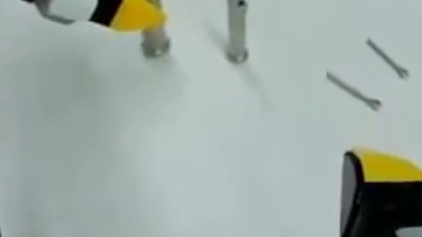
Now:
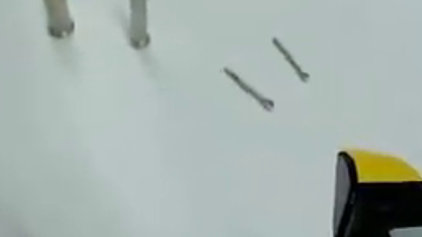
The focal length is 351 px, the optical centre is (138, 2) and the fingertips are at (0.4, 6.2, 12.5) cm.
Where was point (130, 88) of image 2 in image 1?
[234, 100]
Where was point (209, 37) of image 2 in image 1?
[305, 44]
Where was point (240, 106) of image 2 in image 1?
[347, 109]
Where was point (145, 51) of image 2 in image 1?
[244, 65]
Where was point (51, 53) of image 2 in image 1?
[149, 73]
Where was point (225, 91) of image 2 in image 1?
[331, 95]
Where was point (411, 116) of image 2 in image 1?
out of view
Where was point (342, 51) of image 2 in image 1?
out of view
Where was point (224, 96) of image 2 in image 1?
[330, 100]
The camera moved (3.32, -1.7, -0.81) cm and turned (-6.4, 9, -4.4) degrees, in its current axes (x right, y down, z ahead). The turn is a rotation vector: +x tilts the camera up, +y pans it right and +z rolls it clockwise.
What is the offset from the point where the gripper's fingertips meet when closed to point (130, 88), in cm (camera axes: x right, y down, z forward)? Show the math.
In image 1: (234, 100)
Lens distortion: too large to triangulate
Estimated depth ≈ 26.4 cm
Right of the camera = (x − centre x) × depth ÷ focal length = (130 − 138) × 26.4 ÷ 351 = -0.6 cm
Down from the camera = (y − centre y) × depth ÷ focal length = (88 − 2) × 26.4 ÷ 351 = 6.5 cm
From the fingertips = (right, down, depth) − fingertips = (-0.6, 6.5, 26.4) − (0.4, 6.2, 12.5) = (-1.0, 0.3, 13.9) cm
Between the fingers? no
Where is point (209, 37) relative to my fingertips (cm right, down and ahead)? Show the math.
In image 1: (305, 44)
Lens distortion: too large to triangulate
Estimated depth ≈ 30.3 cm
Right of the camera = (x − centre x) × depth ÷ focal length = (209 − 138) × 30.3 ÷ 351 = 6.1 cm
Down from the camera = (y − centre y) × depth ÷ focal length = (37 − 2) × 30.3 ÷ 351 = 3.0 cm
From the fingertips = (right, down, depth) − fingertips = (6.1, 3.0, 30.3) − (0.4, 6.2, 12.5) = (5.7, -3.2, 17.8) cm
Between the fingers? no
